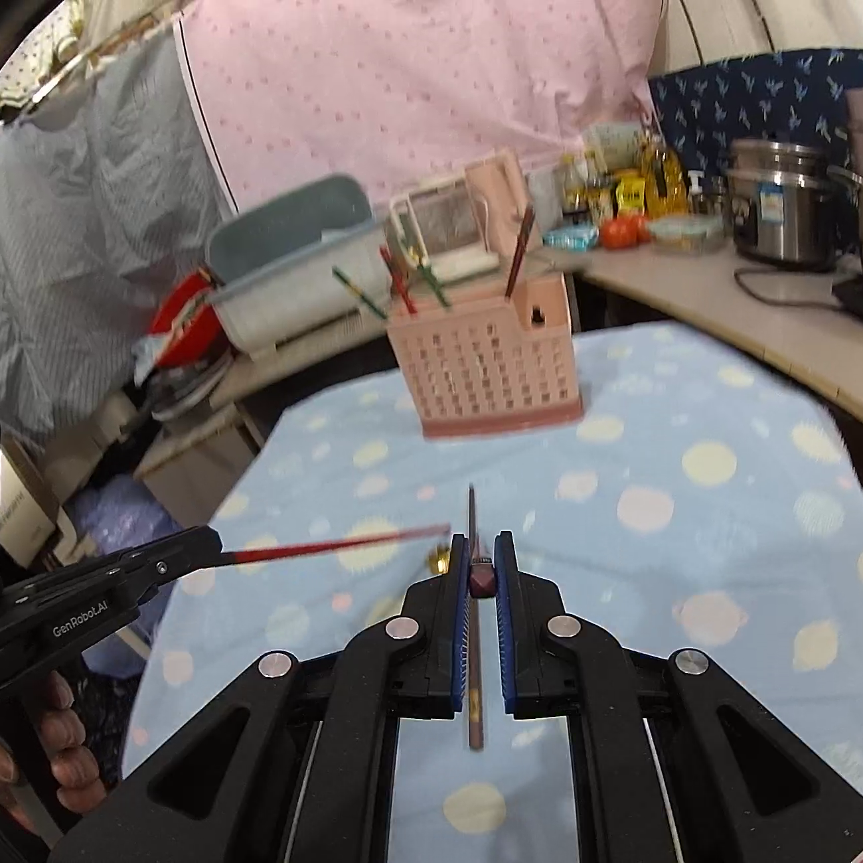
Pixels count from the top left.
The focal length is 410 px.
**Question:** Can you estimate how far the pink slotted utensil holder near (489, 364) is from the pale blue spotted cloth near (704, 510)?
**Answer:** The pale blue spotted cloth near (704, 510) and the pink slotted utensil holder near (489, 364) sit about 0.242 m from each other.

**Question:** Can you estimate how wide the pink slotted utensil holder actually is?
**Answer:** To fit around the pink slotted utensil holder, the fingers should spread 0.178 m.

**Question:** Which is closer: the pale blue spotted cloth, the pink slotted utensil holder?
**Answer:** Of the pale blue spotted cloth and the pink slotted utensil holder, the shallower in depth is the pale blue spotted cloth.

